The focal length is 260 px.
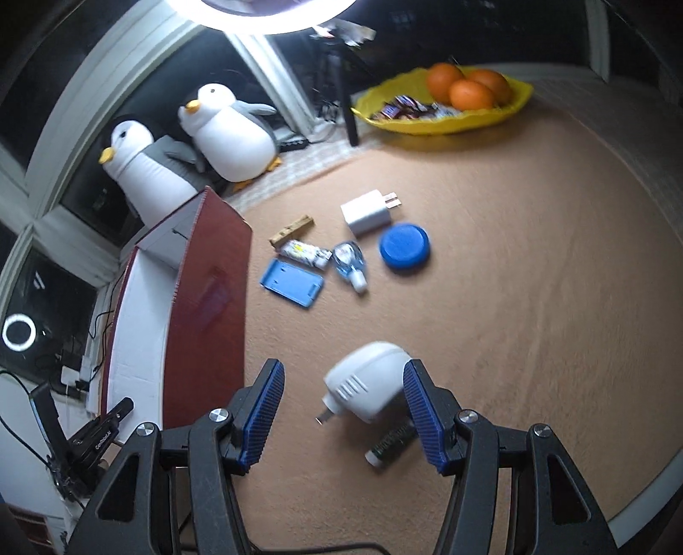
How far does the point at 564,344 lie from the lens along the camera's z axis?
0.17 meters

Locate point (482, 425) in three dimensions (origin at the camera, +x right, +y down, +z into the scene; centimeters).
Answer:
(4.5, 4.1, 6.9)

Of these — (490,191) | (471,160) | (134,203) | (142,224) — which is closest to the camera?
(490,191)

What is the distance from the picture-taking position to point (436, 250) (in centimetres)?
24.8

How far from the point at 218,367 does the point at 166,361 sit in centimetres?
6.2

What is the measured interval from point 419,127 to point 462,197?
117mm

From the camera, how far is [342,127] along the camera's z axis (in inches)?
16.23

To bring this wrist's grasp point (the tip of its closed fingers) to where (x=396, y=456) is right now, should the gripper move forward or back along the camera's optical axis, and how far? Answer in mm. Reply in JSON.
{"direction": "forward", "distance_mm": 56}

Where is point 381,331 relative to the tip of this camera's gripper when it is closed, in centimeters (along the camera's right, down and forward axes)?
(3.4, -0.5, 10.7)

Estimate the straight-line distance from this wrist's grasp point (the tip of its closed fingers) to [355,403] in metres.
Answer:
0.05

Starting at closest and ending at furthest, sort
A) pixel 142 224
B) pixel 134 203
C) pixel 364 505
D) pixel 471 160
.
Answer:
pixel 364 505 < pixel 471 160 < pixel 134 203 < pixel 142 224

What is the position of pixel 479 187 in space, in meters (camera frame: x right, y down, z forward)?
(0.158, -0.127, 0.258)

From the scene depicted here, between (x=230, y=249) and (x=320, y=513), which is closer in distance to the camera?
(x=320, y=513)

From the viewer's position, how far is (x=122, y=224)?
567 mm

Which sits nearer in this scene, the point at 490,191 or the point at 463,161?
the point at 490,191

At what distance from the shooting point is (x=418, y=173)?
0.977 ft

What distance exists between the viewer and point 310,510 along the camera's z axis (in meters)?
0.18

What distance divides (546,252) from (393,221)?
170 millimetres

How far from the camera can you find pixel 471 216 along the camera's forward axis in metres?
0.25

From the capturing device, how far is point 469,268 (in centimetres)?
22.7

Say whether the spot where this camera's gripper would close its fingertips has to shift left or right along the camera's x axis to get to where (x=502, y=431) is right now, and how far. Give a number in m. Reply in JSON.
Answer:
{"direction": "right", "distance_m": 0.053}

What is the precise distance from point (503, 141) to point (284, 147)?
38.3cm

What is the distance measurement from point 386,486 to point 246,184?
1.659ft

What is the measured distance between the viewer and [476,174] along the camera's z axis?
0.27 meters

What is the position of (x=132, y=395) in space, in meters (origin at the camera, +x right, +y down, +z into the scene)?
(-0.292, 0.138, 0.261)

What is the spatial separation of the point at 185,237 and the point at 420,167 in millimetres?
352

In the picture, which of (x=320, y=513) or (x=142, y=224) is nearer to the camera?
(x=320, y=513)
